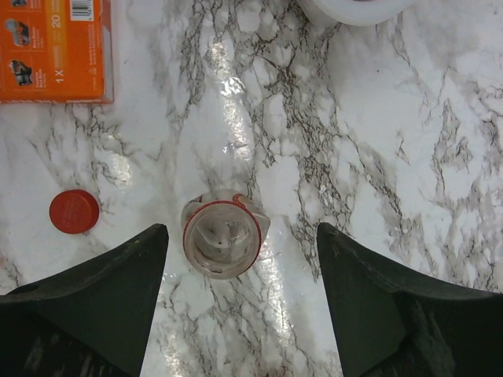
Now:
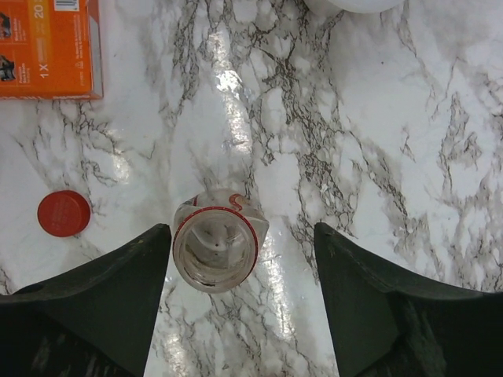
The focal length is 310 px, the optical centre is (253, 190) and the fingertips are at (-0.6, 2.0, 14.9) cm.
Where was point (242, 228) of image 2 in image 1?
[247, 220]
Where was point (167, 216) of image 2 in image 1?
[172, 215]
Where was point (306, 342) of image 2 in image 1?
[305, 338]
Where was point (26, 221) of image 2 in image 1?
[38, 218]
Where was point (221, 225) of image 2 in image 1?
[224, 224]
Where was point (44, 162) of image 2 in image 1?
[56, 162]
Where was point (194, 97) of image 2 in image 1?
[200, 102]
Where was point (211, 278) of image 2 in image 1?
[218, 267]
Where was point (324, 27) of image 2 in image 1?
[323, 37]
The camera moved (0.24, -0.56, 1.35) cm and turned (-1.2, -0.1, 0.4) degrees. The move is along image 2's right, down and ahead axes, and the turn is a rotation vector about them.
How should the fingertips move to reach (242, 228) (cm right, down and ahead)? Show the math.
Same point in image 1: (247, 220)
Lens distortion: small
Without the rotation = (247, 220) rotated by (1.2, 0.1, -0.4) degrees = (248, 213)
Parallax in y = 213 - 228 = -15 px
Pixels from centre = 213 - 190 = 23 px
Depth = (focal length * move down - pixels from centre * move ahead) / parallax = (310 * (-0.56) - 23 * 1.35) / (-15) = (-173.6 - 31.05) / (-15) = -204.65 / (-15) = 13.6 cm
Right of the camera = (x - centre x) * depth / focal length = (242 - 253) * 13.6 / 310 = -0.5 cm
Down from the camera = (y - centre y) * depth / focal length = (228 - 190) * 13.6 / 310 = 1.7 cm
From the fingertips = (right, down, depth) - fingertips = (-0.5, 1.7, 13.6) - (-0.6, 2.0, 14.9) = (0.1, -0.3, -1.3) cm
Between the fingers? maybe
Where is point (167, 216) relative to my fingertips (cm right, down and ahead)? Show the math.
Same point in image 1: (172, 215)
Lens distortion: small
Without the rotation = (172, 215) rotated by (1.2, 0.1, -0.4) degrees = (173, 209)
Parallax in y = 209 - 216 = -7 px, too small to triangulate
Depth ~ 27.7 cm
Right of the camera = (x - centre x) * depth / focal length = (167 - 253) * 27.7 / 310 = -7.7 cm
Down from the camera = (y - centre y) * depth / focal length = (216 - 190) * 27.7 / 310 = 2.3 cm
From the fingertips = (right, down, depth) - fingertips = (-7.7, 2.3, 27.7) - (-0.6, 2.0, 14.9) = (-7.1, 0.3, 12.8) cm
Between the fingers? no
